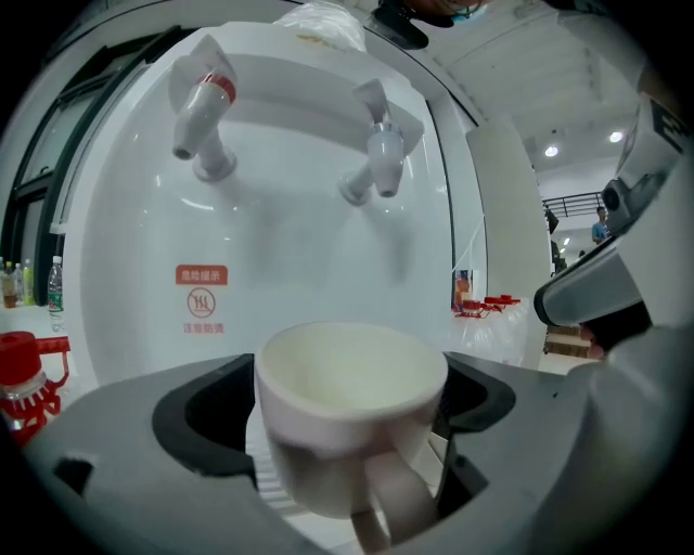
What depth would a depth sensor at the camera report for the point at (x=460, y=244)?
approx. 107.2 centimeters
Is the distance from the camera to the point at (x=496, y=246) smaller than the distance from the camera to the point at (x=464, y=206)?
yes
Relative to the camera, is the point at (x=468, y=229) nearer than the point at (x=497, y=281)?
no
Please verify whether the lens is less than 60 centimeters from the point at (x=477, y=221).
no
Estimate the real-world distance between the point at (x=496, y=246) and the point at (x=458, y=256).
approx. 28.3 centimeters
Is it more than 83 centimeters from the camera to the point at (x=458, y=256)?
yes
